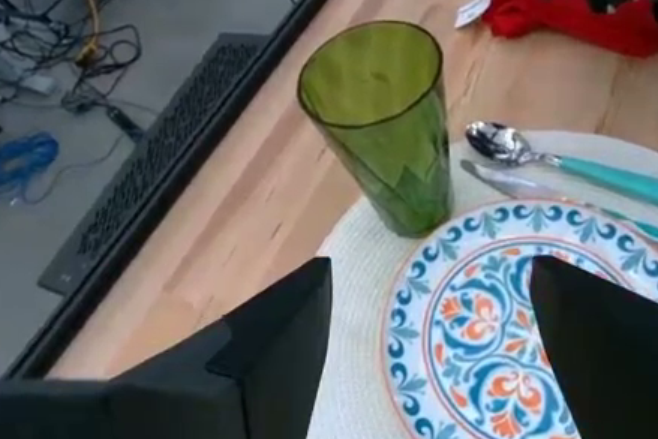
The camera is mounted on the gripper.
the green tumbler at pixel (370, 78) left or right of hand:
left
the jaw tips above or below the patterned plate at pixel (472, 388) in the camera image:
above
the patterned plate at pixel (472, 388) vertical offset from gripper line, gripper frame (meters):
down 0.177
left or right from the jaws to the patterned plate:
right
